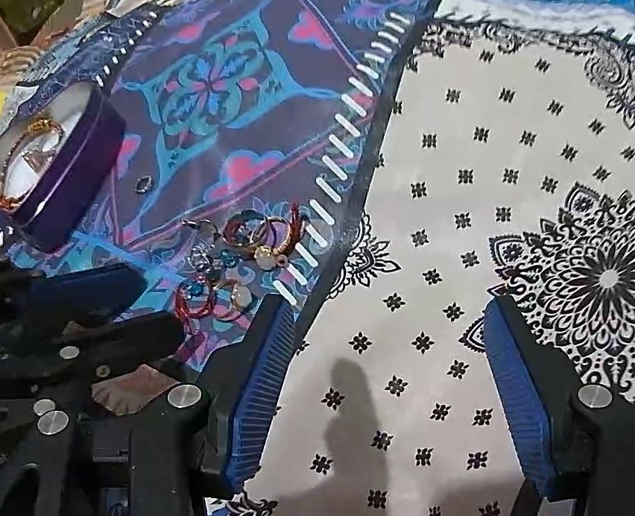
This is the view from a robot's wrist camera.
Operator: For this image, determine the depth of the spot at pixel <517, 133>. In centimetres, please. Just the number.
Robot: 17.3
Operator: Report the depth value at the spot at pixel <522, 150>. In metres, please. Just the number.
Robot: 0.171
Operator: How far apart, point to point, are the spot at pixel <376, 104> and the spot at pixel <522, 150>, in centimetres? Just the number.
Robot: 6.7
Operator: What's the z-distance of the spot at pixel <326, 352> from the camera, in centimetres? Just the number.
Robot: 16.1
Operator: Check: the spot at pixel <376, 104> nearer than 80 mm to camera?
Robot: nope
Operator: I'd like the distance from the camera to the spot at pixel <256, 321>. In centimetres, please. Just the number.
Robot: 10.7
